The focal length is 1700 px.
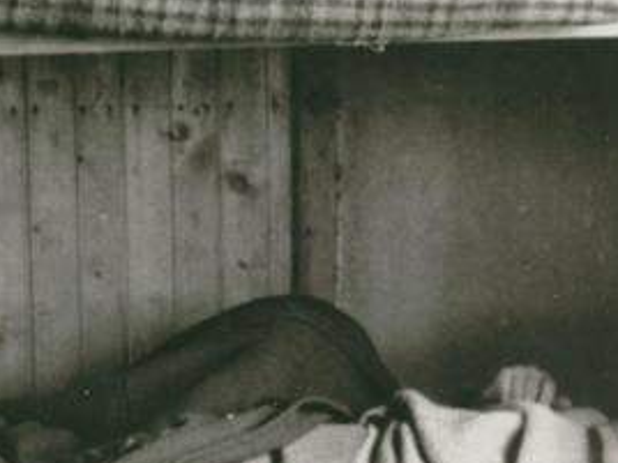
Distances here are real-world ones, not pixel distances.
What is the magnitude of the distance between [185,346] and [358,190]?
0.47 m

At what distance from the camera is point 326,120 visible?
288 cm

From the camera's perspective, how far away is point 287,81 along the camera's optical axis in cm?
288

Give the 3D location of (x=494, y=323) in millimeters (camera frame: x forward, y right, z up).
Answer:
(3023, 325, -162)

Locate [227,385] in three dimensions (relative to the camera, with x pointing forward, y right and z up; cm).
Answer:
(248, -12, -23)

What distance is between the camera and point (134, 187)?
2.84m

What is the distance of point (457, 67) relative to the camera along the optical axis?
116 inches

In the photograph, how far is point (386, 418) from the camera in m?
2.45

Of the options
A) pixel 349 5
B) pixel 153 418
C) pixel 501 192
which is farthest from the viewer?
pixel 501 192

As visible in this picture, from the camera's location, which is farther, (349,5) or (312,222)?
(312,222)

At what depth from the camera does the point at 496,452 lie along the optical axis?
2372 mm

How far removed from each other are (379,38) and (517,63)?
0.96 m

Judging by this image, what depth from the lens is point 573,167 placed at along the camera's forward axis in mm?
3003

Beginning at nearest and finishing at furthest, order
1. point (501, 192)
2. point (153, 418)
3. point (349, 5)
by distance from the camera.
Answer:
point (349, 5), point (153, 418), point (501, 192)

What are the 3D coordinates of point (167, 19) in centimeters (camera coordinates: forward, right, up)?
(194, -16, 24)

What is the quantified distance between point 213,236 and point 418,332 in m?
0.41

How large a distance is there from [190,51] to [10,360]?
0.60 meters

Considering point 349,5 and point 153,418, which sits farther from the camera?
point 153,418

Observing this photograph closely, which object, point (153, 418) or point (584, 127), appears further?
point (584, 127)

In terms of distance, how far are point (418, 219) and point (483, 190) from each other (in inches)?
4.9

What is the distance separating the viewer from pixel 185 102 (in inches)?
112

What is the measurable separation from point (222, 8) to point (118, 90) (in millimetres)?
883

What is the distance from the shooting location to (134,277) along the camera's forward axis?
2858mm
